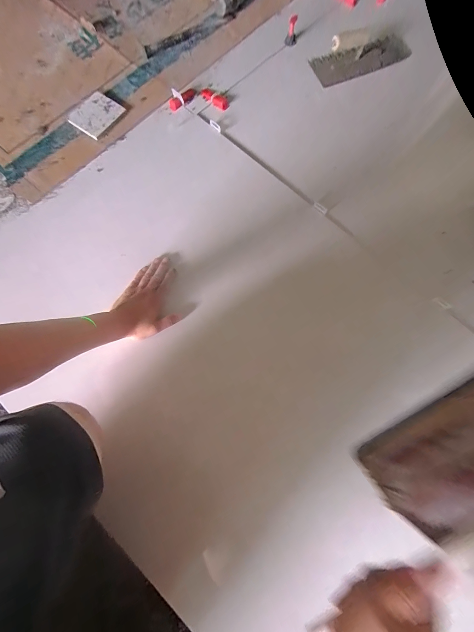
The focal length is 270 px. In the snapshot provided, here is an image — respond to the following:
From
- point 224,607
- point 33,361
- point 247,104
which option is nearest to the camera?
point 33,361

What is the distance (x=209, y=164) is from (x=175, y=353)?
486 mm

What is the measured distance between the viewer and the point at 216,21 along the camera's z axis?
0.804m

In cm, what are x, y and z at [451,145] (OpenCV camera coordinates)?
(60.4, -47.9, 76.2)

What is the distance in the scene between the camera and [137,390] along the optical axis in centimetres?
54.2

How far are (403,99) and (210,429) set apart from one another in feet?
3.357

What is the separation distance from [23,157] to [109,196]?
214mm

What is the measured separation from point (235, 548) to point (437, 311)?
2.086 ft

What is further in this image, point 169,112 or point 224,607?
point 169,112

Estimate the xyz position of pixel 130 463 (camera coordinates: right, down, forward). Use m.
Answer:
(-0.211, 0.293, 0.541)

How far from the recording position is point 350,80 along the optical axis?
75.8cm

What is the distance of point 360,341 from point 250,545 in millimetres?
466

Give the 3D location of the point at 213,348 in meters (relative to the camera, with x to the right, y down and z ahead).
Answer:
(-0.050, 0.069, 0.578)

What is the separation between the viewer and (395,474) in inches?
11.08

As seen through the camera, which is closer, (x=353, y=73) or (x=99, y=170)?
(x=99, y=170)

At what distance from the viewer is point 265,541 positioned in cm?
53.2

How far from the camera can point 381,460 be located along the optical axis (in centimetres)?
29.0

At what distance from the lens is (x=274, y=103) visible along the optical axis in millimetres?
703

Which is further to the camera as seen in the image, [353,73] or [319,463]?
[353,73]

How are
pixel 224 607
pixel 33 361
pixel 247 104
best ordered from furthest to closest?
pixel 247 104
pixel 224 607
pixel 33 361

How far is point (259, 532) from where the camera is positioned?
539 millimetres

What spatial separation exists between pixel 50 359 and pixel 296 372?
0.461 meters

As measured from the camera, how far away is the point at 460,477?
243mm
